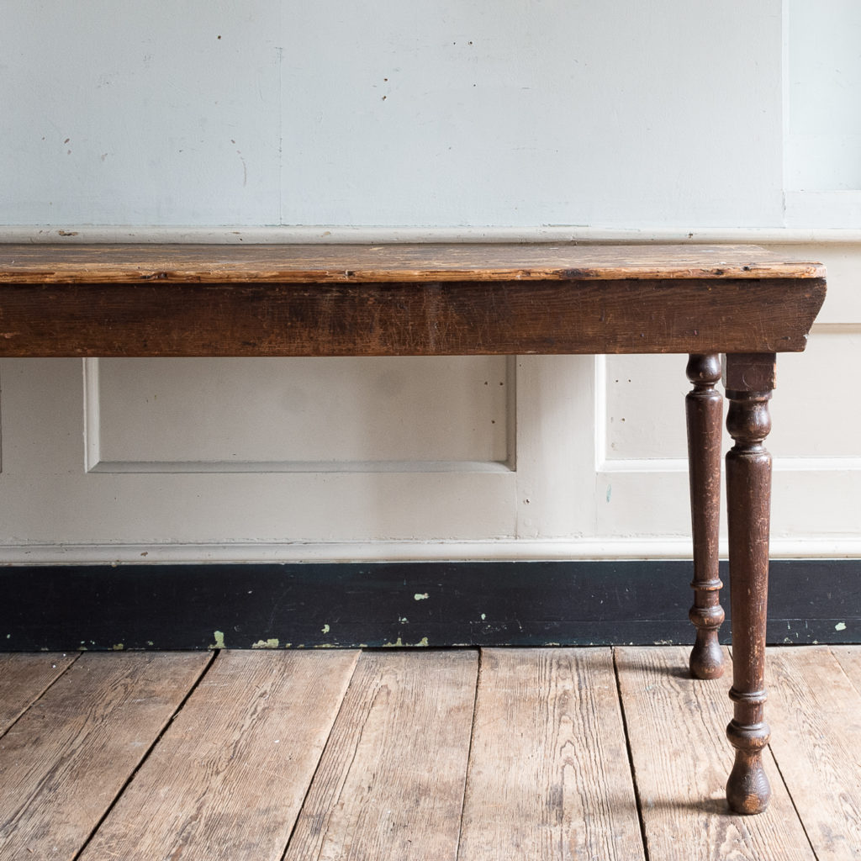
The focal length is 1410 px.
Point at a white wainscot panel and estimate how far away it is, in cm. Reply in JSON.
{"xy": [295, 415], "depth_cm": 255.3}
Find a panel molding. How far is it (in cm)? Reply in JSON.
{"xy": [282, 467], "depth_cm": 255.9}
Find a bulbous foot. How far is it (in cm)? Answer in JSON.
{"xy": [748, 769], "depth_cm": 196.1}
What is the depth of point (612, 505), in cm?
255.3
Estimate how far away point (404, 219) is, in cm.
247.7
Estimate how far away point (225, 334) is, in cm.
184.3
